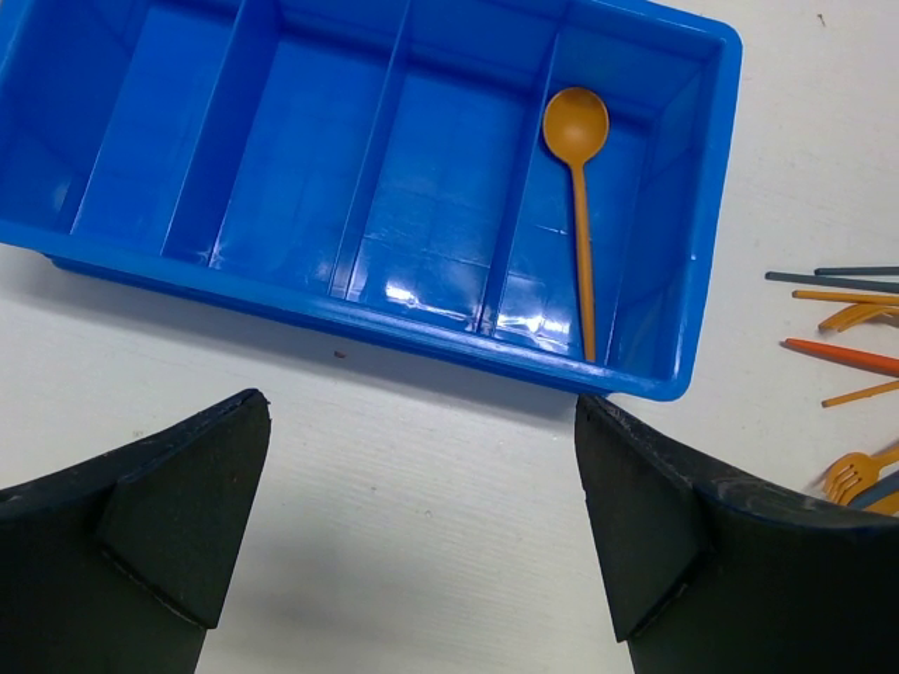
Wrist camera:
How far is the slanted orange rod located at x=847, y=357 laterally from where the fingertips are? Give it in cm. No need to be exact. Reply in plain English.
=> I need to move sideways to line up with the slanted orange rod located at x=847, y=357, and the move is 27 cm to the right.
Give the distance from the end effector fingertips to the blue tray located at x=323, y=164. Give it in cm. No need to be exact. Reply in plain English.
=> The blue tray located at x=323, y=164 lies roughly 23 cm from the fingertips.
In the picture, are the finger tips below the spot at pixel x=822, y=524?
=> No.
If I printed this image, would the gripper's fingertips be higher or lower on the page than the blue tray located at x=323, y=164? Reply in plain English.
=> The gripper's fingertips are lower in the image.
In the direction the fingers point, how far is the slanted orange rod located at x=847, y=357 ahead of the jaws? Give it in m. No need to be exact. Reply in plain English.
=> Along the gripper's pointing direction, the slanted orange rod located at x=847, y=357 lies ahead of the fingertips by 0.13 m.
